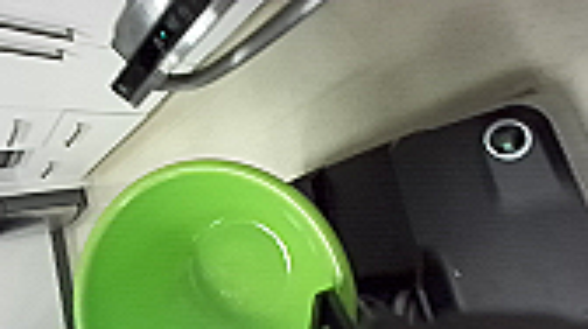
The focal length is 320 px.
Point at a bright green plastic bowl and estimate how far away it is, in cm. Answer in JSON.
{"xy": [211, 253], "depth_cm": 19.7}
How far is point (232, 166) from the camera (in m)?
0.18
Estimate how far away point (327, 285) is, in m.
0.17
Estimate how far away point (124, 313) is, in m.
0.18
